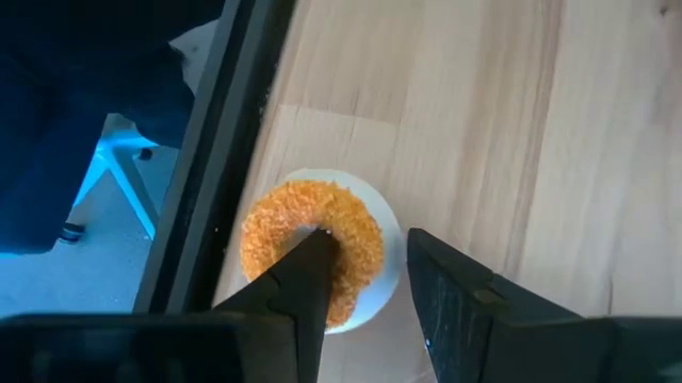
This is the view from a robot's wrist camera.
### Which would be the incorrect pick if the instruction was 'take the one on the right in this view', the orange-sprinkled donut @ (357, 236) or the black frame rail @ (218, 160)?
the black frame rail

### If you read the photo like a line of Hebrew text, does the black frame rail @ (218, 160) come before or after the middle?
after

